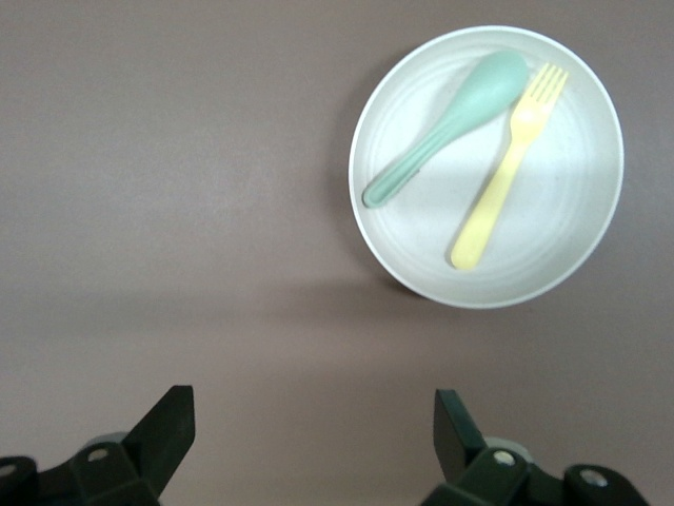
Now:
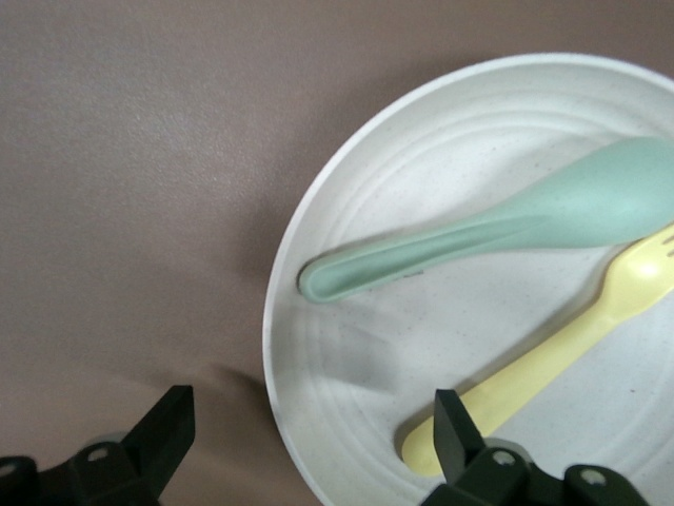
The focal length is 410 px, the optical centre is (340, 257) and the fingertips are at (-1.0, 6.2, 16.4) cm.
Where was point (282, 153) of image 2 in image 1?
[326, 148]
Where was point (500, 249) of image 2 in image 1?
[451, 140]
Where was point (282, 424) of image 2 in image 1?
[390, 268]
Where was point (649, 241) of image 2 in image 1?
[523, 99]
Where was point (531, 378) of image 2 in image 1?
[497, 197]
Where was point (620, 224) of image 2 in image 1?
[499, 99]
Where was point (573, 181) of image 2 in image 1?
[469, 89]
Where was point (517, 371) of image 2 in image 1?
[488, 196]
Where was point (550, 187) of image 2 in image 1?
[459, 97]
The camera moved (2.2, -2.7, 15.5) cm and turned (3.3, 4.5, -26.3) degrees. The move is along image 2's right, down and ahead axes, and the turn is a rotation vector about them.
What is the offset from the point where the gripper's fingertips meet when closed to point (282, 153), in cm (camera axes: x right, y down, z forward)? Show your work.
Match in image 1: (326, 148)
Lens distortion: small
Corrected for the turn = (326, 148) rotated by (-3.3, -4.5, 26.3) degrees = (339, 170)
Disparity in x = 339 - 282 = 57 px
Pixels from centre = 339 - 340 = -1 px
Depth = (focal length * move right - pixels from centre * move ahead) / disparity = (410 * 2.2 - (-1) * 15.5) / 57 = (902 - (-15.5)) / 57 = 917.5 / 57 = 16.1 cm
Right of the camera = (x - centre x) * depth / focal length = (282 - 340) * 16.1 / 410 = -2.3 cm
Down from the camera = (y - centre y) * depth / focal length = (153 - 257) * 16.1 / 410 = -4.1 cm
From the fingertips = (right, down, depth) - fingertips = (-2.3, -4.1, 16.1) - (-1.0, 6.2, 16.4) = (-1.3, -10.3, -0.3) cm
Is that point where the fingertips would close? no
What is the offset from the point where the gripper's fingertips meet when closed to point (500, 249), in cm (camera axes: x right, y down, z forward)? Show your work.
Match in image 1: (451, 140)
Lens distortion: small
Corrected for the turn = (451, 140) rotated by (-3.3, -4.5, 26.3) degrees = (451, 218)
Disparity in x = 451 - 500 = -49 px
Pixels from centre = 451 - 340 = 111 px
Depth = (focal length * move right - pixels from centre * move ahead) / disparity = (410 * 2.2 - 111 * 15.5) / (-49) = (902 - 1720.5) / (-49) = -818.5 / (-49) = 16.7 cm
Right of the camera = (x - centre x) * depth / focal length = (500 - 340) * 16.7 / 410 = 6.5 cm
Down from the camera = (y - centre y) * depth / focal length = (249 - 257) * 16.7 / 410 = -0.3 cm
From the fingertips = (right, down, depth) - fingertips = (6.5, -0.3, 16.7) - (-1.0, 6.2, 16.4) = (7.5, -6.5, 0.3) cm
Is that point where the fingertips would close? no
